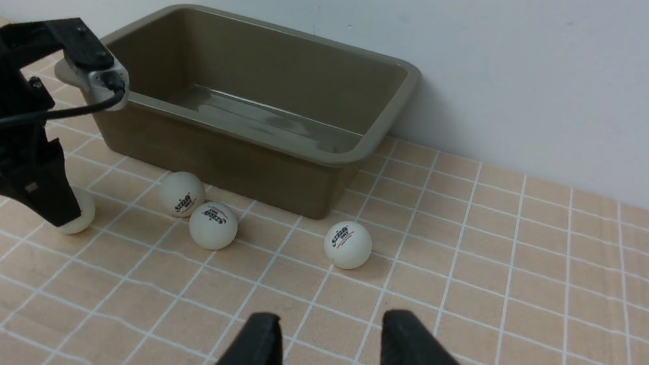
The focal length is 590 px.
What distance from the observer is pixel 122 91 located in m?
0.418

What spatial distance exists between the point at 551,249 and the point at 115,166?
0.425 meters

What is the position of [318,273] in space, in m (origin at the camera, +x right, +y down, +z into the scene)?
(-0.005, 0.077, 0.489)

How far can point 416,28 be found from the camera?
620mm

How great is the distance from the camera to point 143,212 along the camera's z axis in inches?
20.68

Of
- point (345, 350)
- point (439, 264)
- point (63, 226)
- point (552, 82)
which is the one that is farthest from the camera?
point (552, 82)

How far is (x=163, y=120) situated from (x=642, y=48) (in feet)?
1.438

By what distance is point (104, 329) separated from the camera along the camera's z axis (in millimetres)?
418

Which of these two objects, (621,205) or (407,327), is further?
(621,205)

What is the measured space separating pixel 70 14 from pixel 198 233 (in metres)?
0.470

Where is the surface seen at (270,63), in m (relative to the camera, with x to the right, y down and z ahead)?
(-0.061, -0.136, 0.678)

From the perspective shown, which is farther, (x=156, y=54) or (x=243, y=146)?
(x=156, y=54)

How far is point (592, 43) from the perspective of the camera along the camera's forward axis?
0.563m

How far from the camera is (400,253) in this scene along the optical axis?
0.522 m

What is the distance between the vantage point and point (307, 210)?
1.754 feet

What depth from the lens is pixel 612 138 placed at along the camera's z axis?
0.603 meters

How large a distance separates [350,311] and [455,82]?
11.68 inches

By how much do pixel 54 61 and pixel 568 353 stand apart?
25.86 inches

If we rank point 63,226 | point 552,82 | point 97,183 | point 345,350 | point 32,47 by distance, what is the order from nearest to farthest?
point 32,47 → point 345,350 → point 63,226 → point 97,183 → point 552,82

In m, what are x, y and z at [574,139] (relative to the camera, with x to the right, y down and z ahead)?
(0.258, -0.045, 0.619)

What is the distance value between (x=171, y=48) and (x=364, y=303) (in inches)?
15.25

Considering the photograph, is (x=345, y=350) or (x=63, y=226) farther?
(x=63, y=226)

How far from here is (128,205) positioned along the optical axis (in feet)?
1.744
